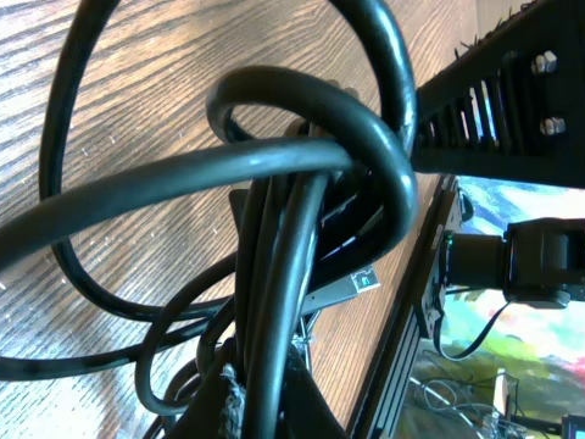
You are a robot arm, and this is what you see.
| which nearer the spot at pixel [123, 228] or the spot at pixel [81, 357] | The spot at pixel [81, 357] |
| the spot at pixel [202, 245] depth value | 19.4cm |
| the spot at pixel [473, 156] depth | 15.0cm |
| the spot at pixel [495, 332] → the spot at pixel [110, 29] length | 156.7cm |
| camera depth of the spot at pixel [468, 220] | 60.1cm |
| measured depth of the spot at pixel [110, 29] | 14.9cm |
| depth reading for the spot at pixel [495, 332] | 142.5cm |
